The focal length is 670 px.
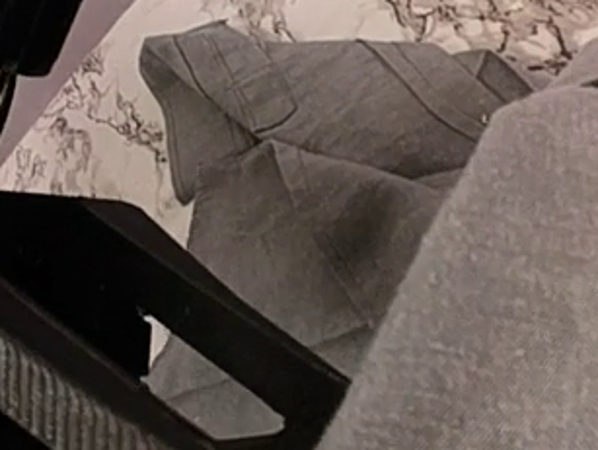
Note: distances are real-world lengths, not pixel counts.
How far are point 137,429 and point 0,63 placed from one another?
81 millimetres

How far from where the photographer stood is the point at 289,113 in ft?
1.081

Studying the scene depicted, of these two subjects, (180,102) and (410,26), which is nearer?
(410,26)

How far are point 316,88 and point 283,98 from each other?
18 millimetres

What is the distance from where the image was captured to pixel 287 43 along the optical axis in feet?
1.193

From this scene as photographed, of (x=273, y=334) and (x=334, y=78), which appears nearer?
(x=273, y=334)

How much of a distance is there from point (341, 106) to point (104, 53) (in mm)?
256

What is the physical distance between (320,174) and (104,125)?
0.206m

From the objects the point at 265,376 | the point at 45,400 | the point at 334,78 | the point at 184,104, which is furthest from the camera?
the point at 184,104

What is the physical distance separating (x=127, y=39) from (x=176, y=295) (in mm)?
406

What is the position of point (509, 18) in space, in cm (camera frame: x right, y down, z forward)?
(9.4, -9.4, 28.5)

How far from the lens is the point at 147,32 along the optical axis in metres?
0.465

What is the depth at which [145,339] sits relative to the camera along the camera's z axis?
13.7 centimetres

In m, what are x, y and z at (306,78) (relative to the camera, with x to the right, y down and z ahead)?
(0.004, -0.074, 0.337)

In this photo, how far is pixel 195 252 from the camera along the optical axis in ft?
1.063

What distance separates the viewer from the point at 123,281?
0.124 m

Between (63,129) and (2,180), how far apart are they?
0.076m

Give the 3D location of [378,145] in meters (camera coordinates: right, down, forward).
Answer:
(0.035, -0.035, 0.294)

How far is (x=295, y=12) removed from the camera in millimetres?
374

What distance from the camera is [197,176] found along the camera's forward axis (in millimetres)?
348

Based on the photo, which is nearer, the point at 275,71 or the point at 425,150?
the point at 425,150

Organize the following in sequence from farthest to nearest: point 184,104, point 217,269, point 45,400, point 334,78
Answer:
1. point 184,104
2. point 334,78
3. point 217,269
4. point 45,400

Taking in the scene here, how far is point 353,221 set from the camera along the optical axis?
0.916ft
